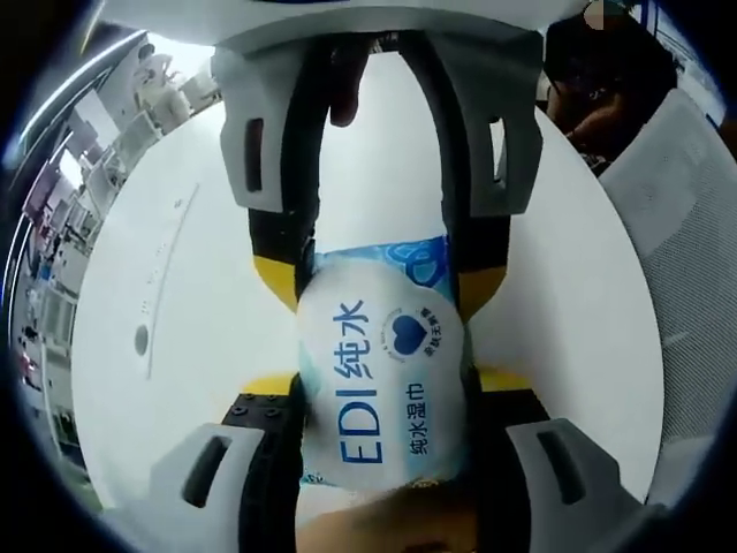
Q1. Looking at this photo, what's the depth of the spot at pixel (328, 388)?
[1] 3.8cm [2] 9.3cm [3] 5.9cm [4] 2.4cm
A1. [2] 9.3cm

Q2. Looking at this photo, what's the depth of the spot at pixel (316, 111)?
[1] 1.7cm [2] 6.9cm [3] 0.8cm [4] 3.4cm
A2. [2] 6.9cm

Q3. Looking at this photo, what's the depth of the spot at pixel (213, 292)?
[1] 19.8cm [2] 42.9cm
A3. [1] 19.8cm

